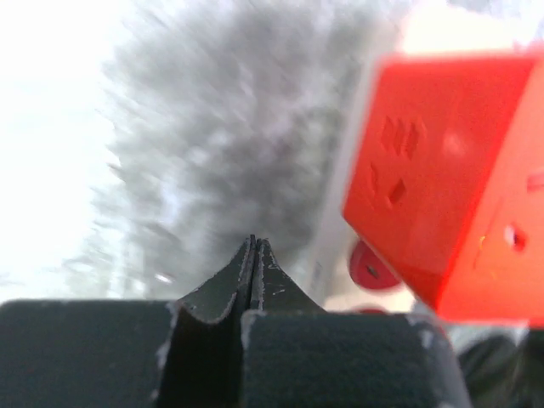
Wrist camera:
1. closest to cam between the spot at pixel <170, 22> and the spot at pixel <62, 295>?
The spot at pixel <170, 22> is nearer the lens.
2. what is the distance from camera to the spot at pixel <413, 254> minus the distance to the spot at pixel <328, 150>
Just about -6 cm.
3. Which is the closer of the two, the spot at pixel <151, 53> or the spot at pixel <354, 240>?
The spot at pixel <151, 53> is closer.
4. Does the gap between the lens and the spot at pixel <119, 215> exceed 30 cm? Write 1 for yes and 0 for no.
0
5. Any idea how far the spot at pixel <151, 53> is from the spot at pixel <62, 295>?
Somewhere around 10 cm.
